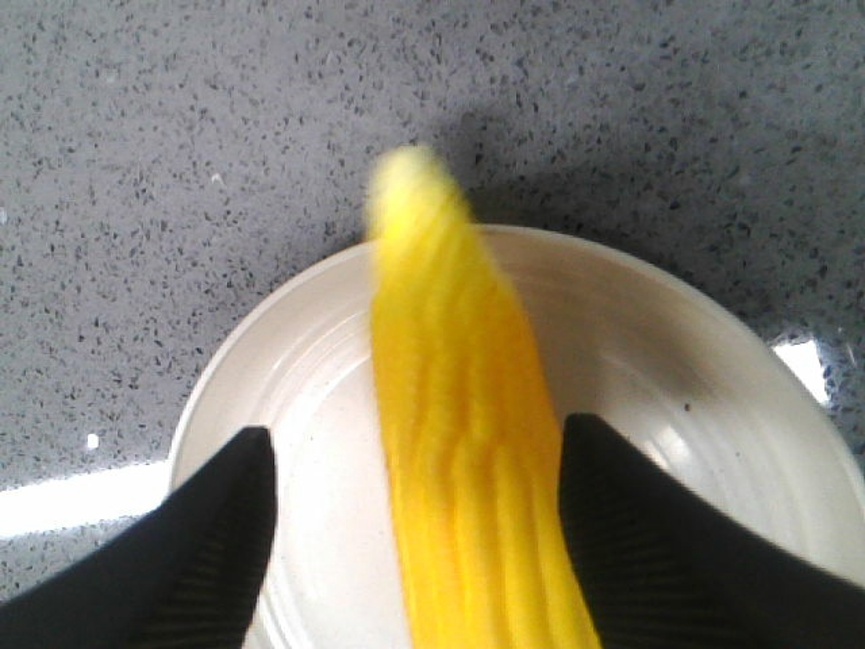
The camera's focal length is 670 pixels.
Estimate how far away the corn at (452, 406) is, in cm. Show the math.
True span ≈ 4.1 cm
Opposite edges: (380, 420), (546, 389)
Span in the image = sqrt((546 - 380)^2 + (420 - 389)^2) = 169 px
Distance = focal length * true span / span in the image = 670 * 4.1 / 169 = 16.3 cm
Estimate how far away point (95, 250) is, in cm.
24.5
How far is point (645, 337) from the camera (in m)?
0.18
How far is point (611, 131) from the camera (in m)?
0.19
